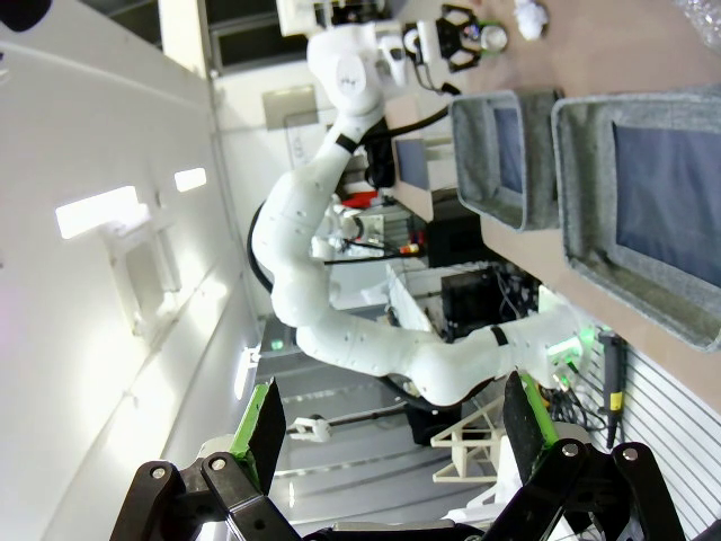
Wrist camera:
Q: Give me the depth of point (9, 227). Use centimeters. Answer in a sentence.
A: Point (9, 227) appears at a camera distance of 139.1 cm.
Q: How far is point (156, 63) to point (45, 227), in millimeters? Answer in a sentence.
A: distance from point (156, 63) to point (45, 227) is roughly 2592 mm
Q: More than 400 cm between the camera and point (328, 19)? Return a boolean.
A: true
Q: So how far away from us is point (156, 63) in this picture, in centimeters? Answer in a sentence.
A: The z-distance from the camera to point (156, 63) is 340.5 cm.
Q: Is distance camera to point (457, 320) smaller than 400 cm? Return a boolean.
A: true
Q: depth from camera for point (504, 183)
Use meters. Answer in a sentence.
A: Point (504, 183) sits 0.798 m from the camera.
